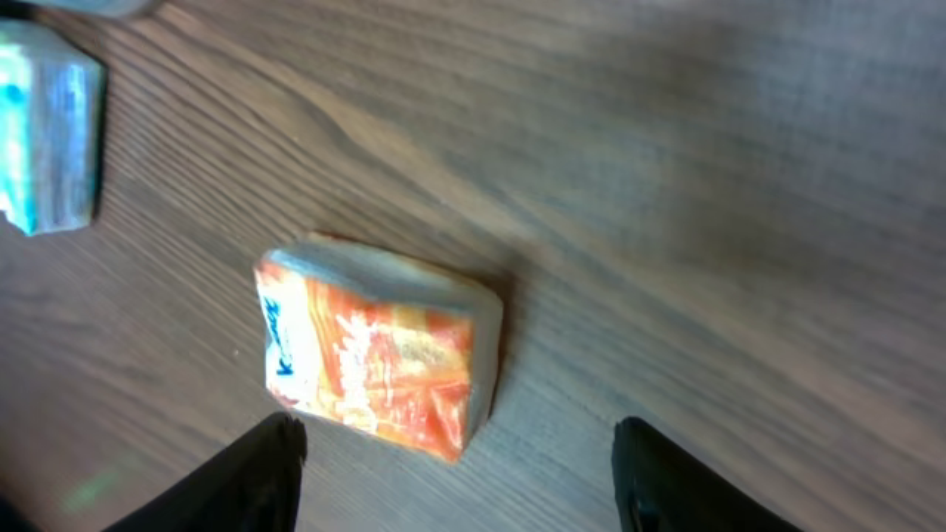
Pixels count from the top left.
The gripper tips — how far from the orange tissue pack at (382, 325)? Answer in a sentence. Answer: The gap between the jaw tips and the orange tissue pack at (382, 325) is about 4.6 cm.
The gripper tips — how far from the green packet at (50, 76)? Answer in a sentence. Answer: The gap between the jaw tips and the green packet at (50, 76) is about 20.0 cm.
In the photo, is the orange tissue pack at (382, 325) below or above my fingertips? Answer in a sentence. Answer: The orange tissue pack at (382, 325) appears above the fingertips in the photo.
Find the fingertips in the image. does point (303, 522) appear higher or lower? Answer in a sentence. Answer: In the image, point (303, 522) appears lower than the fingertips.
